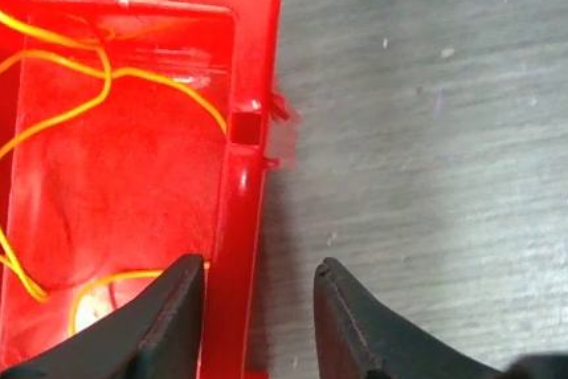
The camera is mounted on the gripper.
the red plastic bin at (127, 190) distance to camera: 21.4 cm.
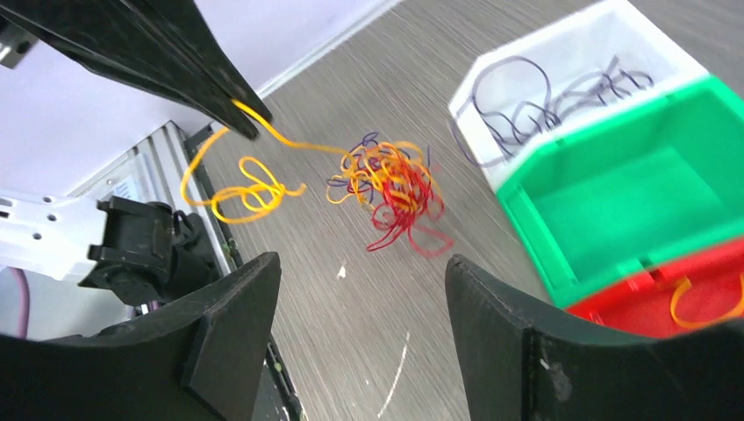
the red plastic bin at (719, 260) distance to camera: 24.2 cm.
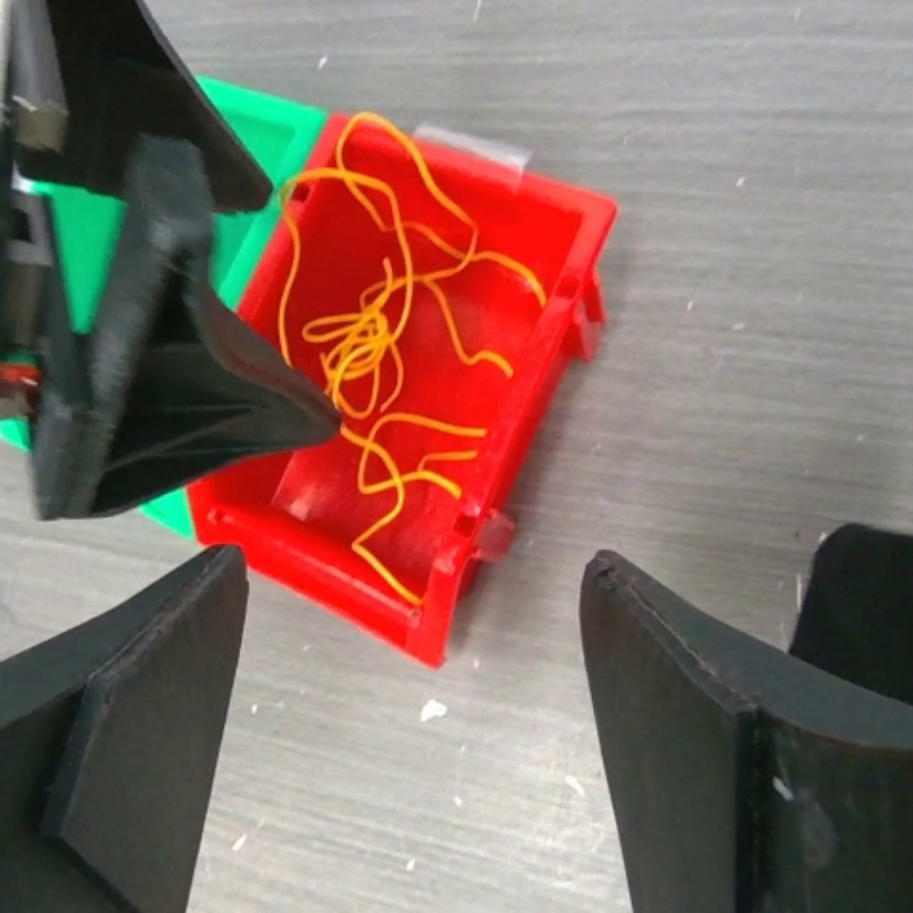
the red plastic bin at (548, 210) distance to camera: 29.1 cm.
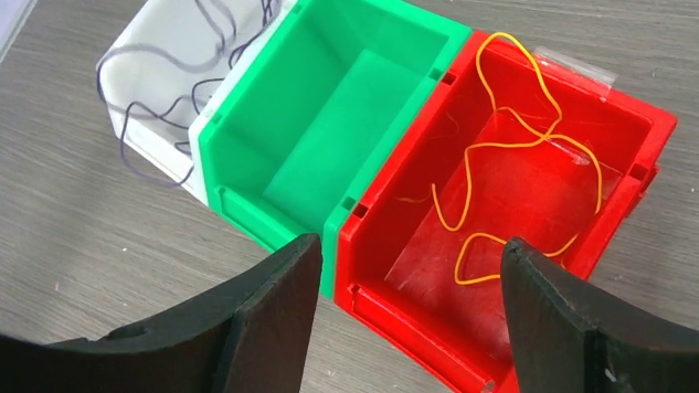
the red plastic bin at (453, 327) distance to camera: 30.0 cm.
